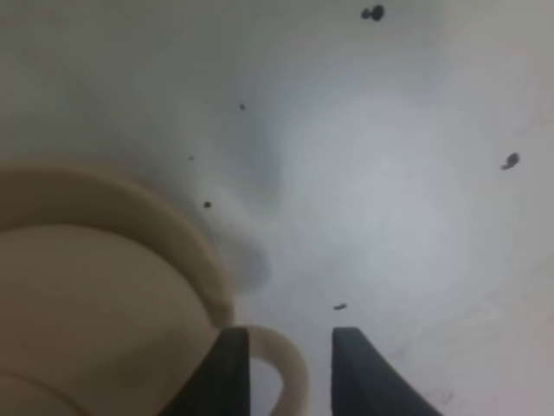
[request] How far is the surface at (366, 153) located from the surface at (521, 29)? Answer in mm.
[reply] 54 millimetres
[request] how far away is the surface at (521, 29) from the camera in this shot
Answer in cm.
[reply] 15 centimetres
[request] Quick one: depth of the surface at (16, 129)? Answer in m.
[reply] 0.16 metres
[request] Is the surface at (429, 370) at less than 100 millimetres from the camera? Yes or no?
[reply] no
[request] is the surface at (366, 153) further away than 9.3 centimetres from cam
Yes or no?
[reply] yes
